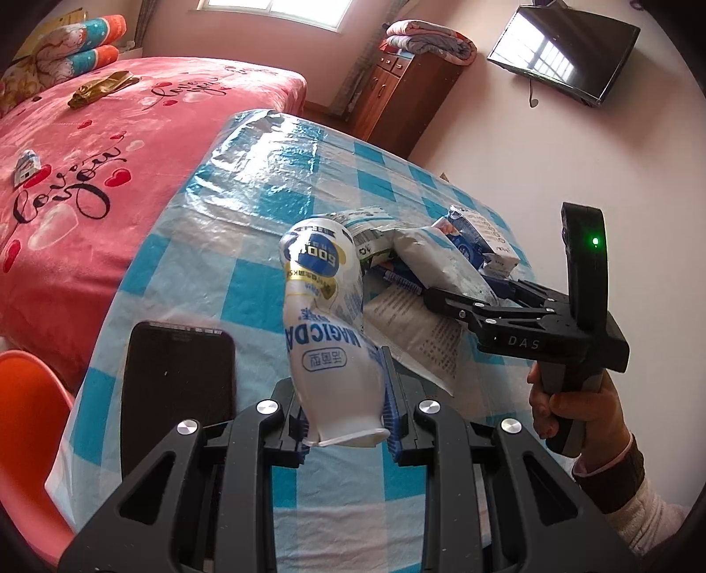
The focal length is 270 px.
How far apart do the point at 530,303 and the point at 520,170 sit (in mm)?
859

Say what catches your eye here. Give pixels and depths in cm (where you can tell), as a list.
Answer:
- black phone (177, 379): 12.0 cm
- white squeezed plastic bottle (329, 326): 8.0 cm
- blue checked table (265, 176): 26.6 cm
- pack (433, 260): 20.5 cm
- printed paper sheet (415, 331): 19.3 cm
- orange chair (27, 441)

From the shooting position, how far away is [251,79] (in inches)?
33.07

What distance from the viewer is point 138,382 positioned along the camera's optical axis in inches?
4.23

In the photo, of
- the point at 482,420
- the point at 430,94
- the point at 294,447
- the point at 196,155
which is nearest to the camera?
the point at 294,447

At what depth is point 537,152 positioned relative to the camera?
0.697 metres

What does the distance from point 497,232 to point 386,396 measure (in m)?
0.343

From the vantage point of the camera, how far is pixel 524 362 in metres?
0.277

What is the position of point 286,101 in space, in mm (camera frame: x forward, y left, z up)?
(869, 251, 744)

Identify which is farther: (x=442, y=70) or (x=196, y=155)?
(x=442, y=70)

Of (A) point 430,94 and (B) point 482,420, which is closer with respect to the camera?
(B) point 482,420

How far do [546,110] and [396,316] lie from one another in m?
1.062

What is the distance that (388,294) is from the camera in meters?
0.221

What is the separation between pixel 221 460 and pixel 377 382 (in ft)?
0.186

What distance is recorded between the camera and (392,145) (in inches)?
61.55

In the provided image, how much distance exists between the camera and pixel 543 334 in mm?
127

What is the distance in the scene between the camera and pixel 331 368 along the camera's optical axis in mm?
76

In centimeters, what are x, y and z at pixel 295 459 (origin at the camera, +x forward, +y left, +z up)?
(6.6, 1.5, -4.9)
